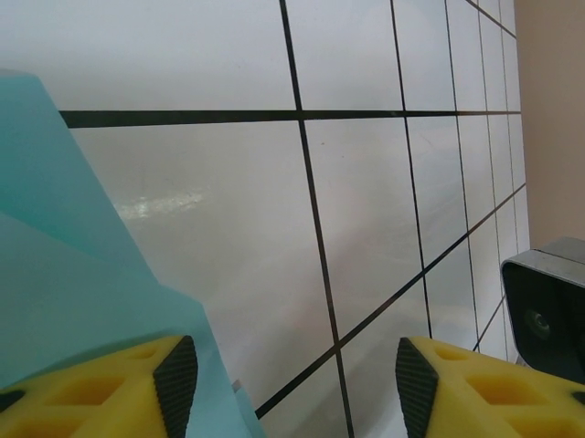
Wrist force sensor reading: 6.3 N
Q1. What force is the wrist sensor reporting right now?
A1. 6.3 N

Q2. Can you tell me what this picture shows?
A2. Two yellow gripper fingers with dark ridged tips are seen over a glossy white surface with a dark grid of lines, with a light blue sheet-like item at the left and a dark and silver device at the right.

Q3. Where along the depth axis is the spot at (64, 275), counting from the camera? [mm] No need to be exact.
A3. 80mm.

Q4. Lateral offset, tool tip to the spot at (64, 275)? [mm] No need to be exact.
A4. Left by 52mm.

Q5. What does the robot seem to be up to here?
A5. It may be reaching toward a light blue, sheet-like item, though the exact task isn't clear.

